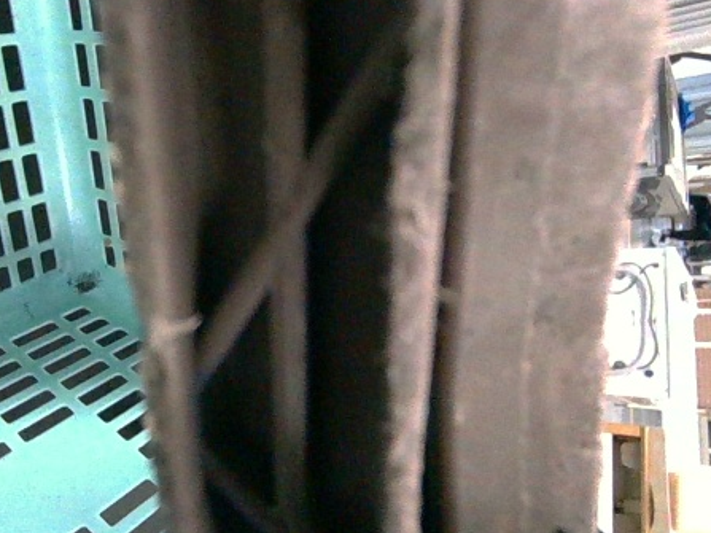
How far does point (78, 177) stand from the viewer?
1.021 feet

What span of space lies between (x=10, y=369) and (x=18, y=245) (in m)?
0.065

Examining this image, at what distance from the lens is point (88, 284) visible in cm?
33.0

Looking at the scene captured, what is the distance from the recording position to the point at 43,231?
0.317m

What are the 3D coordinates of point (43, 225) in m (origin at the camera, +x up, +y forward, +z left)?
(0.021, 0.316, 0.161)

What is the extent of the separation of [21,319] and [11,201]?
0.198 ft

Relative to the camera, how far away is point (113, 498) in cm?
23.3

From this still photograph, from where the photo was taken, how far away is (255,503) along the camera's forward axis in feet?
0.209

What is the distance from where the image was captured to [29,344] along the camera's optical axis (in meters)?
0.302

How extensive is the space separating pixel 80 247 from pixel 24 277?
0.032 metres

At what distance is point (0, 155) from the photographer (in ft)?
0.950

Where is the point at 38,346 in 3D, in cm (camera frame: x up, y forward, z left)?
(-3.9, 30.1, 15.5)

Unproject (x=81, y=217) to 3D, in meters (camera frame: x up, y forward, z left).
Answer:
(0.026, 0.320, 0.143)

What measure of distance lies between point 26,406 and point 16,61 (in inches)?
6.21

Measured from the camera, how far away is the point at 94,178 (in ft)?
1.014

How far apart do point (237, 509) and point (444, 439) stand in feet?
0.072

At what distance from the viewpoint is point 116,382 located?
0.284 meters
